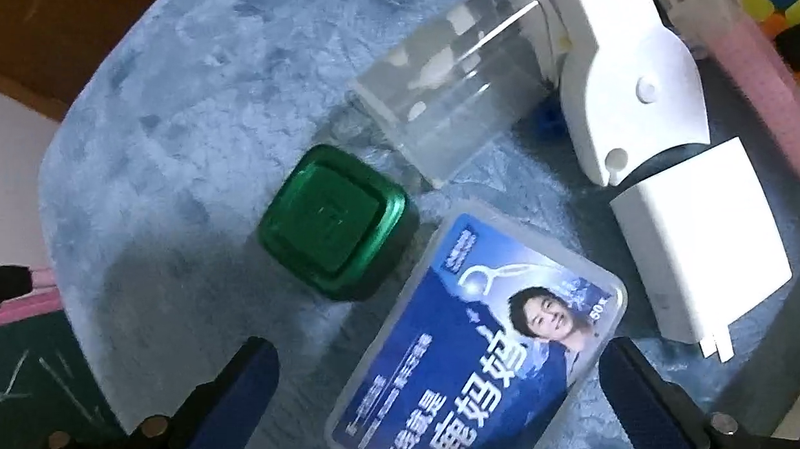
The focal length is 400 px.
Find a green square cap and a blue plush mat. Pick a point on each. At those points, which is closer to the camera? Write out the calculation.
Green square cap: at (337, 222), depth ≈ 10.6 cm
Blue plush mat: at (207, 55), depth ≈ 16.7 cm
Compare the depths: 10.6 < 16.7
Answer: green square cap
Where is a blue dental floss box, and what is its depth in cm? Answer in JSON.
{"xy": [472, 359], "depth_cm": 10.1}
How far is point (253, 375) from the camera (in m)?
0.093
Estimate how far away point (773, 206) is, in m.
0.125
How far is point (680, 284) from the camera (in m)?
0.103
